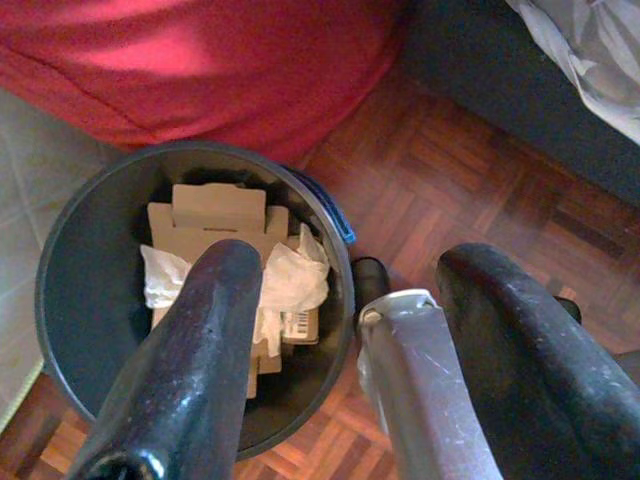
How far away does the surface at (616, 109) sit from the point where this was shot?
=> 40.1 cm.
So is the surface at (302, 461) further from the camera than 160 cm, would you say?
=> No.
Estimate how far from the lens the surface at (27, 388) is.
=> 65.5 cm.
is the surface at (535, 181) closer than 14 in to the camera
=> No.
